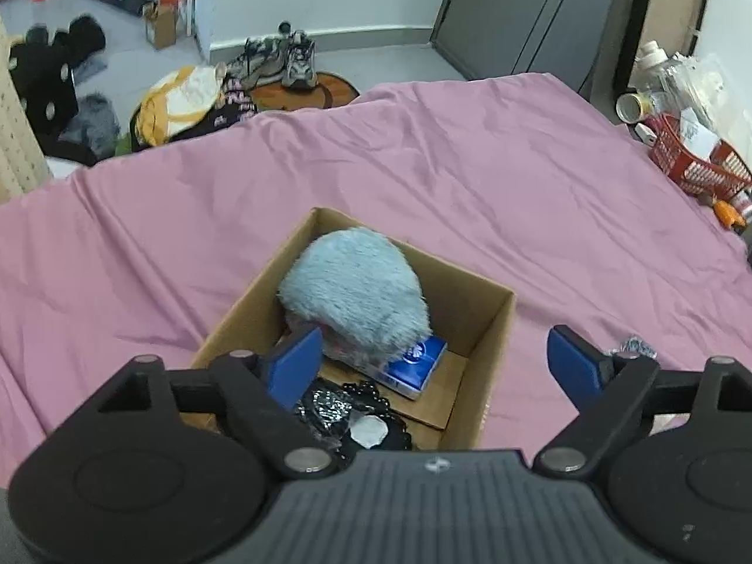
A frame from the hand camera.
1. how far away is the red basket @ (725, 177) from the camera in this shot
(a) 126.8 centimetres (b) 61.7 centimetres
b
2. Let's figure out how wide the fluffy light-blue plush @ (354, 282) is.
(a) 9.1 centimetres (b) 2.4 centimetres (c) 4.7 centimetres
a
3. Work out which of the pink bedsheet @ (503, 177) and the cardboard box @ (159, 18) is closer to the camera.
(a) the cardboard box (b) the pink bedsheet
b
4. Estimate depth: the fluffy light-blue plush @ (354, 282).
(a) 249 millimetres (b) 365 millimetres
a
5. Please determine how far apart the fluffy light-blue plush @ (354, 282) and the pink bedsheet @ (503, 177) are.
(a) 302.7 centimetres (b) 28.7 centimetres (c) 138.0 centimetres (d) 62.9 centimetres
b
